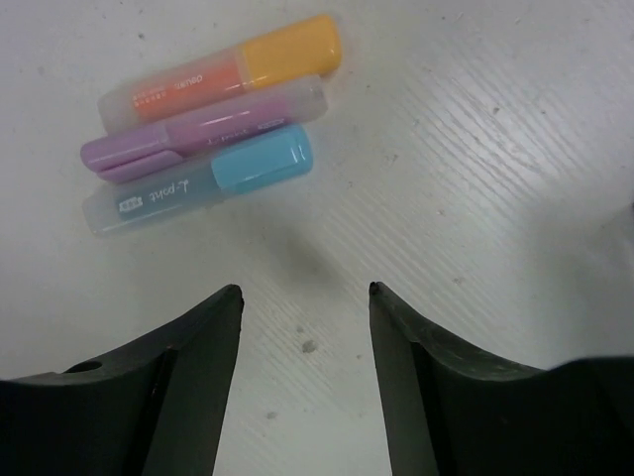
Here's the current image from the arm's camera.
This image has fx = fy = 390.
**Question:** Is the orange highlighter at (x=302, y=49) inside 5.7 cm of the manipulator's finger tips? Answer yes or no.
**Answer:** No.

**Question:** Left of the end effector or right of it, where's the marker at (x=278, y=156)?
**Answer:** Left.

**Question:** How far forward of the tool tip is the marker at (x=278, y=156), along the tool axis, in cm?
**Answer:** About 6.0 cm.

